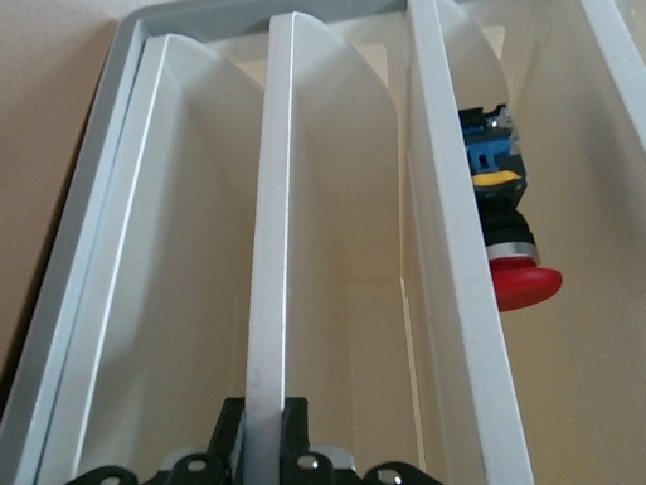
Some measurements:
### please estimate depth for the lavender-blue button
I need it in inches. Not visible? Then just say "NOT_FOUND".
NOT_FOUND

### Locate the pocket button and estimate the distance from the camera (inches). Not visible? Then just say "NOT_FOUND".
NOT_FOUND

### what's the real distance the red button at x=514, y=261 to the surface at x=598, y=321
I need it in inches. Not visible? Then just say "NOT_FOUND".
2.0 inches

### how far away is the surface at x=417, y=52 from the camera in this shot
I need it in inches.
8.4 inches

